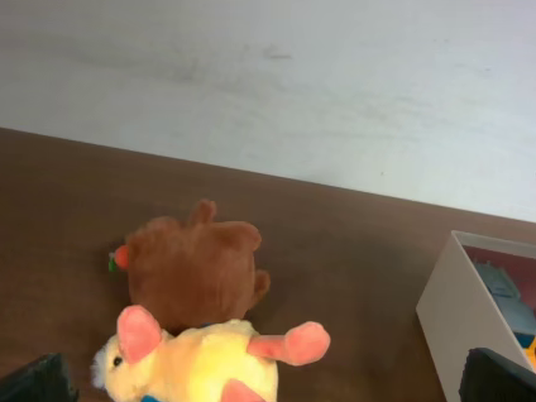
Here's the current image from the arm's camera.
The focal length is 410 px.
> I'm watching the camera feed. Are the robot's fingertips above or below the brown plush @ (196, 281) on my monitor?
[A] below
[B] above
A
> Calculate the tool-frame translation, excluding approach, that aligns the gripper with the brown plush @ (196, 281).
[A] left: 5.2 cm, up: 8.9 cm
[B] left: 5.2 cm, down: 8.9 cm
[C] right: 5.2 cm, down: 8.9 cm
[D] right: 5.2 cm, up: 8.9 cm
B
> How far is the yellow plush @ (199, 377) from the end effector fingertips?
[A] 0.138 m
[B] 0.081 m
A
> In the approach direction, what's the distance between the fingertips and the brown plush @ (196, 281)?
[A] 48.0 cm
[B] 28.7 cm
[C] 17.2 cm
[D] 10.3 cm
C
